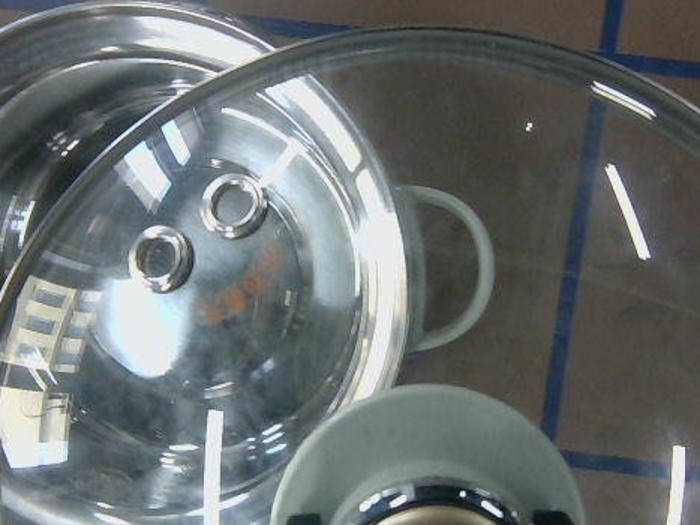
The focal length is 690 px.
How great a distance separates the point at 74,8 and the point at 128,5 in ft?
0.07

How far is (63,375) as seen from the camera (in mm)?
234

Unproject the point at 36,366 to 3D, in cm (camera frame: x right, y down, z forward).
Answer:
(-10.1, 3.4, 22.7)

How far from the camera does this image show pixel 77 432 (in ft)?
0.79

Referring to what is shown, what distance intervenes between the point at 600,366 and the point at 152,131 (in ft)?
0.98

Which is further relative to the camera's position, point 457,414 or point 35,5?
point 35,5

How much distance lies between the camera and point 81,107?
34.9cm

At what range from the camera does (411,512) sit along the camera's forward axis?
0.13m

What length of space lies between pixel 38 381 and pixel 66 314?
0.92 inches

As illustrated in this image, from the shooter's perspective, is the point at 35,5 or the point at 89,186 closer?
the point at 89,186

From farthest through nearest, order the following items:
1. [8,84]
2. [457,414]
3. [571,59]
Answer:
[8,84] → [571,59] → [457,414]

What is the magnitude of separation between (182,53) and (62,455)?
181mm

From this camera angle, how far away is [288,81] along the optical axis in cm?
22.3

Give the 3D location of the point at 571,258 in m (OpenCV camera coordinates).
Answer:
(0.116, -0.002, 0.359)

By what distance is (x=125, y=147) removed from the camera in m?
0.22

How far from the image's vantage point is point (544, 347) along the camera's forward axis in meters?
0.41

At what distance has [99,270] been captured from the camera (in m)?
0.24

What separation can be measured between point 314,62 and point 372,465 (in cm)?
12.7

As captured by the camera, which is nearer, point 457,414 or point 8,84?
point 457,414

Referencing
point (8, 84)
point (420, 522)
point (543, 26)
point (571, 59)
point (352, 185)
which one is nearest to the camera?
point (420, 522)

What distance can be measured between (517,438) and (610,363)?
26.8 cm

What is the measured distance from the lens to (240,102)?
22.5 cm

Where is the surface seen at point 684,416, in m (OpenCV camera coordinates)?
(0.183, 0.084, 0.368)
